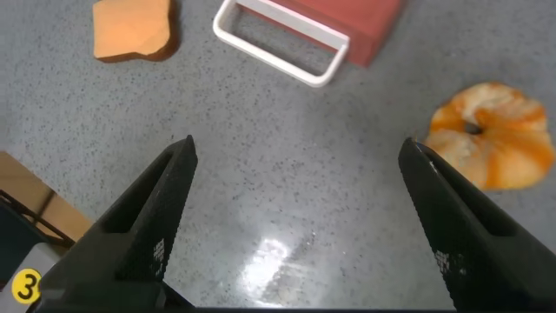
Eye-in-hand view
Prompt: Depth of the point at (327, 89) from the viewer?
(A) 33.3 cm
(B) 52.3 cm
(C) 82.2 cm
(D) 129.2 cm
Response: (A) 33.3 cm

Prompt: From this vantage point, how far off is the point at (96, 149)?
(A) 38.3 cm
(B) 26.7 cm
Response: (A) 38.3 cm

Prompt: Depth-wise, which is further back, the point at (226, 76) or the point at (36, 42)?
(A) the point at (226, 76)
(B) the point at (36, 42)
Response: (B) the point at (36, 42)

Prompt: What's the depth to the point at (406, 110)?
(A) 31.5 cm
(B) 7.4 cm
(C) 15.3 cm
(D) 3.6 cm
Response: (A) 31.5 cm

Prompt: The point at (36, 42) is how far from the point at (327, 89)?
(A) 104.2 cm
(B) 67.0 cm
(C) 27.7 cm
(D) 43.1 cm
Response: (D) 43.1 cm

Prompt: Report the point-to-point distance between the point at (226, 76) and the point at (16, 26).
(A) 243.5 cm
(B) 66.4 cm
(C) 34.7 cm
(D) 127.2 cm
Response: (C) 34.7 cm

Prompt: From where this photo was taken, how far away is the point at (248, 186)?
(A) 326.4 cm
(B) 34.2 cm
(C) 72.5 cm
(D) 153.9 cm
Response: (B) 34.2 cm

